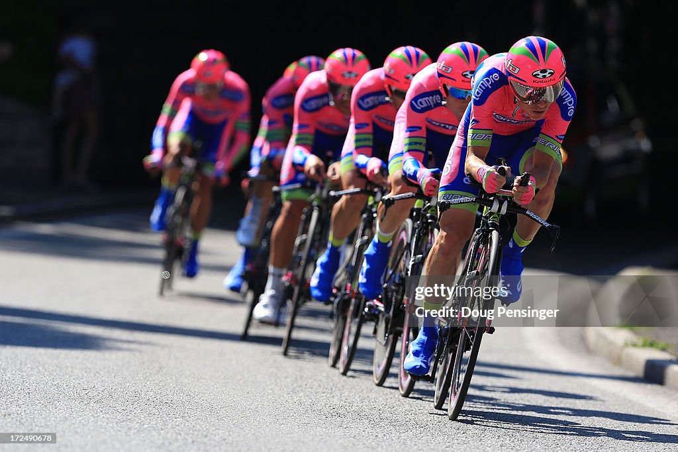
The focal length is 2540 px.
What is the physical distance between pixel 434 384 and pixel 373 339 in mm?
3830

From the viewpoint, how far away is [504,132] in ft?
45.7

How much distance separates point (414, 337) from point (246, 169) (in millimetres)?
33714

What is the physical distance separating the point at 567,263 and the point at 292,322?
44.3ft

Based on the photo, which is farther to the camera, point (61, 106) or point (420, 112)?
point (61, 106)

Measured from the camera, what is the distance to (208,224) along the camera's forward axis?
3578 cm

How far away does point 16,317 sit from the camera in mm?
18781

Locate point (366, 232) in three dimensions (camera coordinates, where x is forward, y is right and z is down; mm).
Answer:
(16828, 182, 44)

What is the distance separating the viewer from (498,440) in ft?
41.4

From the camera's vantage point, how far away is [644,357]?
17672 mm

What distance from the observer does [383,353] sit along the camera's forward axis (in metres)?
15.9

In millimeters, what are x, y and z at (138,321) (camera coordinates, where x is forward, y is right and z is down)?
(19672, -1557, 744)

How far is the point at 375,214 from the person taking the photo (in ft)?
54.6

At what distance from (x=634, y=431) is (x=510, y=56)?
2.13 metres

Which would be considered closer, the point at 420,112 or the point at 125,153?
the point at 420,112

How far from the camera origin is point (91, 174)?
1638 inches

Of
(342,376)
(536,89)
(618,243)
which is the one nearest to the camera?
(536,89)

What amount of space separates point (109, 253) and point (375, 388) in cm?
1288

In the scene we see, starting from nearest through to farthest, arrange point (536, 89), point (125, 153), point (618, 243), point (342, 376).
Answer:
point (536, 89) < point (342, 376) < point (618, 243) < point (125, 153)

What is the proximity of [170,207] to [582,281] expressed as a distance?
5448mm

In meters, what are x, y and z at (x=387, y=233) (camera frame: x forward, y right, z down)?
(15.94, 0.31, 0.05)

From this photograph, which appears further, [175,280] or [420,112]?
[175,280]

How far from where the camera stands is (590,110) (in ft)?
119
